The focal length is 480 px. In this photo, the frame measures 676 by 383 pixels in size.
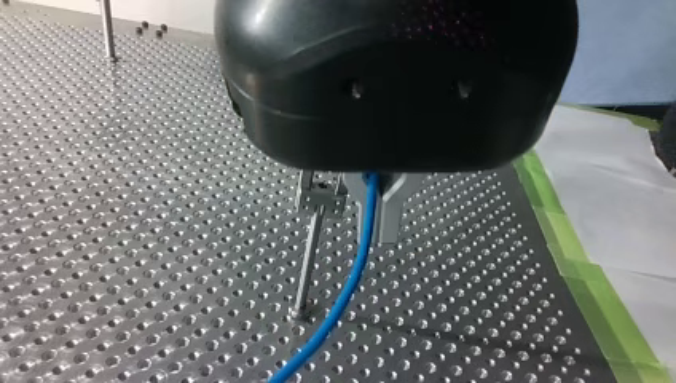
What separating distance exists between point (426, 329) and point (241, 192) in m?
0.225

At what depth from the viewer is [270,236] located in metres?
0.442

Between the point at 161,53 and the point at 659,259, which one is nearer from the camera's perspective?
the point at 659,259

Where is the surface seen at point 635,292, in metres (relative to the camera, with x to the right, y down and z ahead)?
(0.285, 0.084, 0.474)

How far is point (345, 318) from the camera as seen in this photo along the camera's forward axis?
0.383 m

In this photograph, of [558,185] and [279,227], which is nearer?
[279,227]

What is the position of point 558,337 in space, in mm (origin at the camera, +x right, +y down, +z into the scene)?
(181, 110, 409)

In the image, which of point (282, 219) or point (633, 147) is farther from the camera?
point (633, 147)

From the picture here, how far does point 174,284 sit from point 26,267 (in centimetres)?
11.0

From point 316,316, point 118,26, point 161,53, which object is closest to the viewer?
point 316,316

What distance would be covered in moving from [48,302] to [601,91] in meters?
0.928

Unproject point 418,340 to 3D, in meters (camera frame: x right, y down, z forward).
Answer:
(0.059, 0.105, 0.379)

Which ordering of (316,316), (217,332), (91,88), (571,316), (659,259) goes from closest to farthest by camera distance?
(217,332) < (316,316) < (571,316) < (659,259) < (91,88)

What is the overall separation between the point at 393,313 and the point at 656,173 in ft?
1.760

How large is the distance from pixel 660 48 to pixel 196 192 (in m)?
0.873

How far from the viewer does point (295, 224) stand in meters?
0.462

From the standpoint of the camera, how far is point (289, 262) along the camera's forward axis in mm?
422

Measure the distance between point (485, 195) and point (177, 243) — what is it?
346 mm

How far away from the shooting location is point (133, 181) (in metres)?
0.469

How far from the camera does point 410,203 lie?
1.720 ft

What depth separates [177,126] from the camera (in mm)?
562

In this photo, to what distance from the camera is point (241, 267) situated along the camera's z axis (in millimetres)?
406

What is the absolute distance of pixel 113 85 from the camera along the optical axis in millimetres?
609
